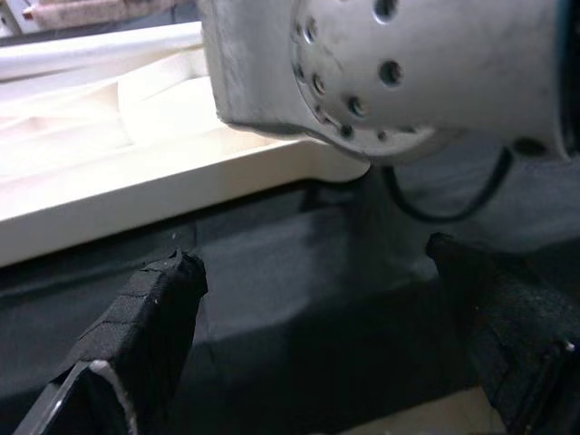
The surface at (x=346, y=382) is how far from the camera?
19.5 centimeters

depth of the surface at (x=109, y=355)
6.1 centimeters

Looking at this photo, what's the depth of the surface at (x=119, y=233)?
23.6 centimeters

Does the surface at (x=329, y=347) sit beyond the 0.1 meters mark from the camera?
yep

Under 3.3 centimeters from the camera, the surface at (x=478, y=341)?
nope

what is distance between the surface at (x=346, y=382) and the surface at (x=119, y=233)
16.5 centimeters

